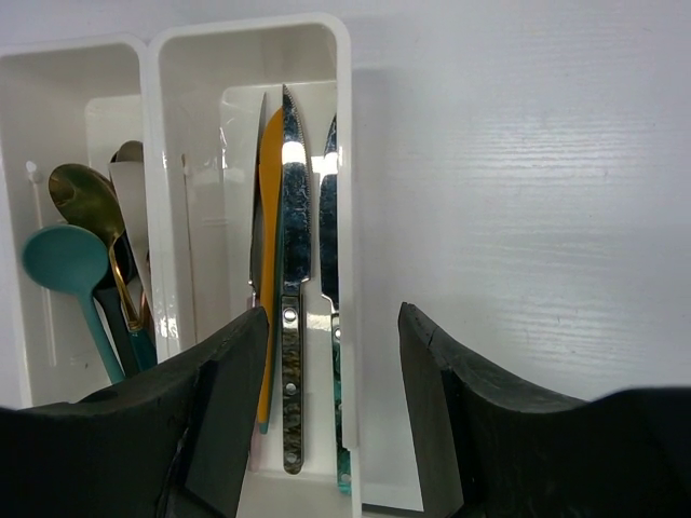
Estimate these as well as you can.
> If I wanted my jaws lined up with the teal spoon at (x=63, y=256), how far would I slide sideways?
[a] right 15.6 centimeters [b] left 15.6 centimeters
[b]
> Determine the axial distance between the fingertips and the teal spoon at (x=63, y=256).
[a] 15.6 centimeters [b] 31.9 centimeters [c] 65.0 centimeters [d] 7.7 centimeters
[d]
